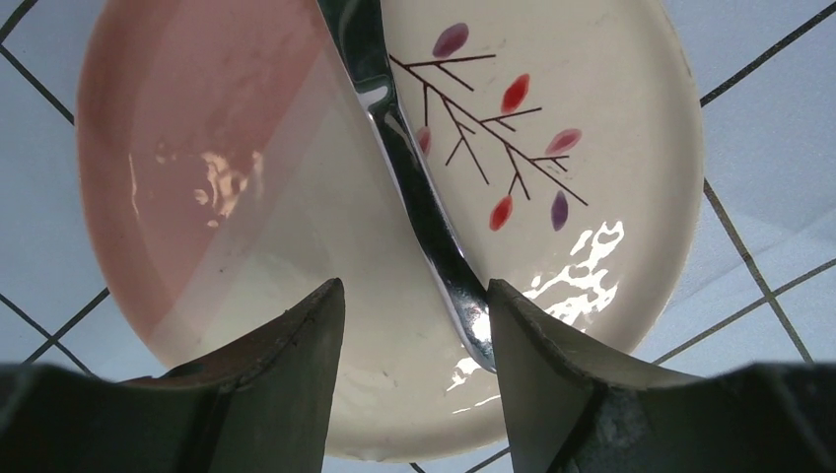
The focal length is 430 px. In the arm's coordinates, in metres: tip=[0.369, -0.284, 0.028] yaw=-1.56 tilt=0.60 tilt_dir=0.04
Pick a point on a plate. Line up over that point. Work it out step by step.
Plate: at (242, 207)
Going straight down, the gripper lands at: (416, 278)
Offset right in the picture ≈ -0.062 m
Offset up in the picture ≈ 0.028 m
Picture right, in the arm's axes = (cos(yaw), sin(yaw)) = (cos(-1.56), sin(-1.56)) = (0.011, -1.000)
Picture up, in the arm's axes = (-sin(yaw), cos(yaw)) = (1.000, 0.011)
Move = offset right * picture right + offset up * picture up = -0.062 * (0.011, -1.000) + 0.028 * (1.000, 0.011) = (0.027, 0.062) m
Goal = tip + move = (0.369, -0.284) + (0.027, 0.062) = (0.396, -0.222) m
Length of the move = sqrt(0.027^2 + 0.062^2) = 0.068 m
Lined up already (within 0.02 m)? 0.068 >= 0.02, so no
